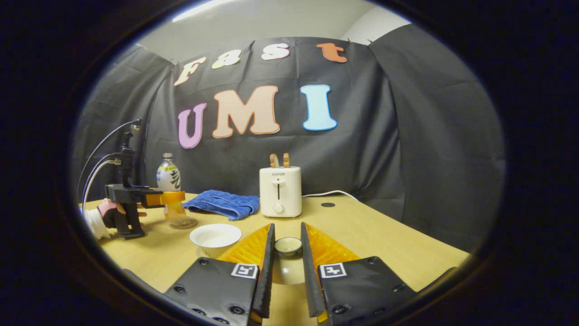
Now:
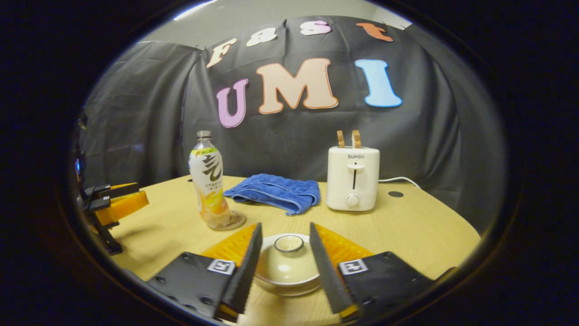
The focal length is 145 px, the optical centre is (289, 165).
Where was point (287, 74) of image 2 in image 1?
[239, 101]
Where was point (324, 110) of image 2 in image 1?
[267, 135]
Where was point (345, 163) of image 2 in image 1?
[270, 179]
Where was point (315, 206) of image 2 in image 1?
[252, 214]
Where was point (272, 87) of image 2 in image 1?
[225, 113]
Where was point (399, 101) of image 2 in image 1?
[334, 124]
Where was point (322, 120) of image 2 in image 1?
[265, 144]
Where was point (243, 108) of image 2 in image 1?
[200, 131]
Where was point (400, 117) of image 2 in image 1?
[333, 138]
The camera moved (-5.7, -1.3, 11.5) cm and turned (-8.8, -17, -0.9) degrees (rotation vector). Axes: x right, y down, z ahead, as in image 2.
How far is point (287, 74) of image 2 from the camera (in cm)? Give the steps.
In image 1: (239, 101)
Lens distortion: too large to triangulate
Depth by eye ≈ 60.5 cm
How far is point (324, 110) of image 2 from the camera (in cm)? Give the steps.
In image 1: (267, 135)
Lens distortion: too large to triangulate
Depth by eye ≈ 60.6 cm
